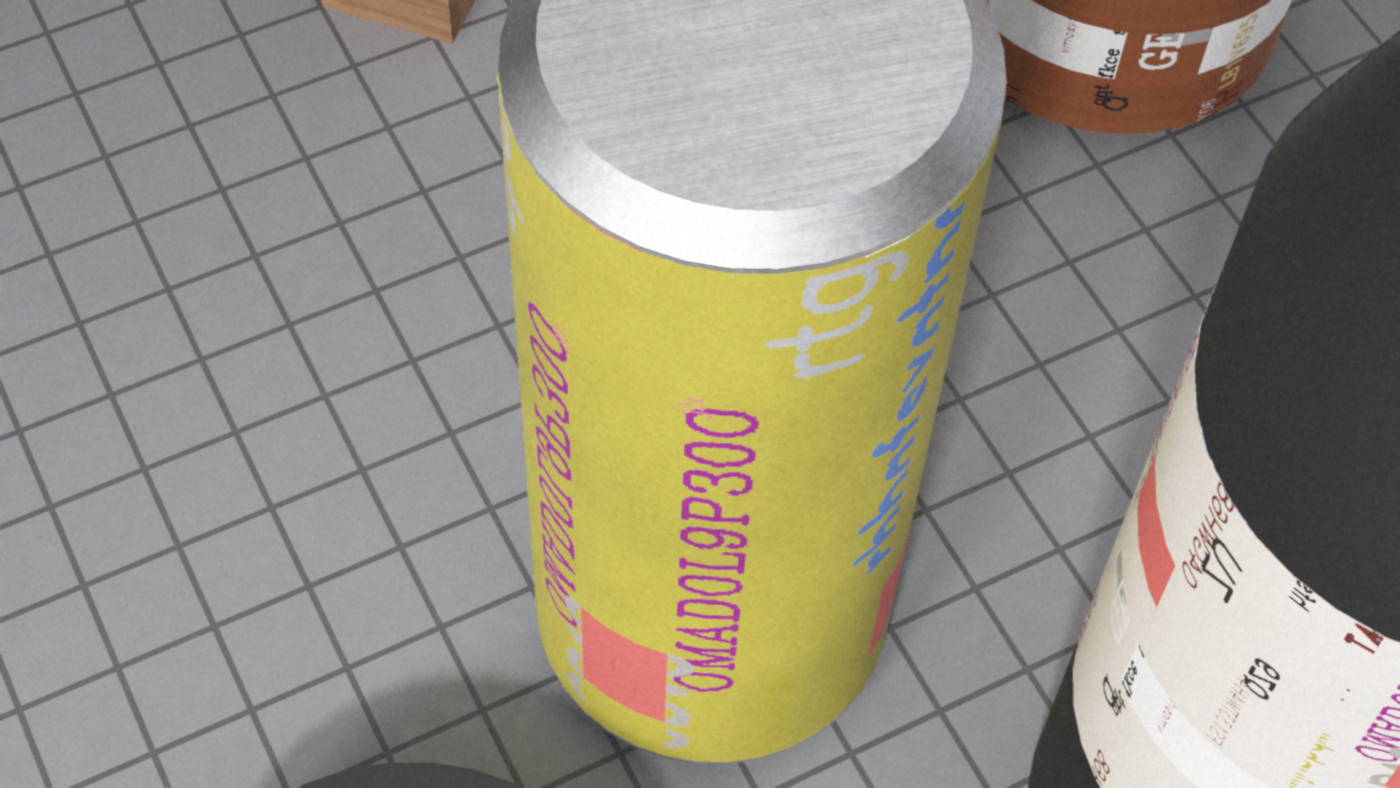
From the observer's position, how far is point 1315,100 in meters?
0.224

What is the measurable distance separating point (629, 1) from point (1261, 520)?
0.083m

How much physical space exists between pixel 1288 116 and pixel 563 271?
8.06 inches

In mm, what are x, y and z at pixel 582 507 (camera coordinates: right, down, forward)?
(-14, 14, 282)

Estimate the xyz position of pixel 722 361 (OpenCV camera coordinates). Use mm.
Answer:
(2, -3, 240)

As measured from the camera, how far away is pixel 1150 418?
0.371 m

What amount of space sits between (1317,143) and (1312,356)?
0.020 m

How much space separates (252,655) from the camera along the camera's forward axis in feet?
1.129

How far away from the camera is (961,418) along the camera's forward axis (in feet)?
1.212

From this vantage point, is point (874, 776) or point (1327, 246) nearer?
point (1327, 246)

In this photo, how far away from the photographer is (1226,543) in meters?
0.235

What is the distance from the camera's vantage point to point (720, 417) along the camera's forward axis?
9.83 inches

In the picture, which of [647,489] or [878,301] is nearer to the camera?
[878,301]

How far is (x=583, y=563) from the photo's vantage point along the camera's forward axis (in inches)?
11.60

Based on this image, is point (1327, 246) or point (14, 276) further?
point (14, 276)

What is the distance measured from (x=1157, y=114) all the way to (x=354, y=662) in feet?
0.534

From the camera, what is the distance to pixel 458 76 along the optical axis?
0.403m
